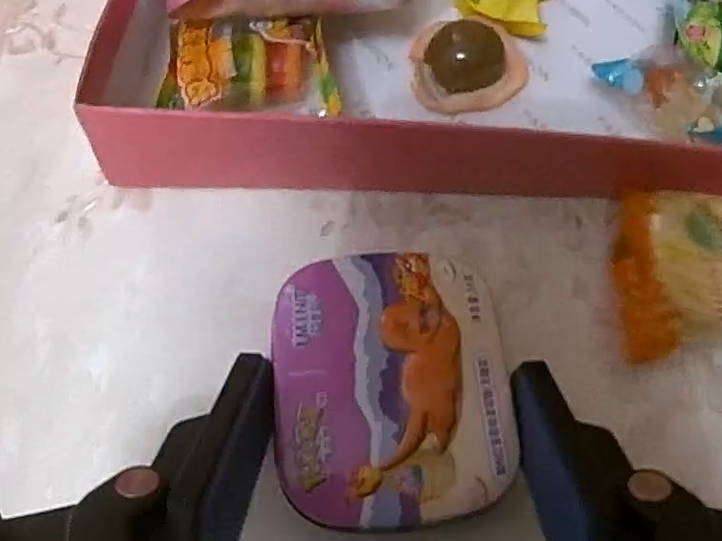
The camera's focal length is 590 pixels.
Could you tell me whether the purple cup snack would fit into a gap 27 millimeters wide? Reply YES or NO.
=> NO.
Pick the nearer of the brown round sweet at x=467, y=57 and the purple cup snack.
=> The purple cup snack.
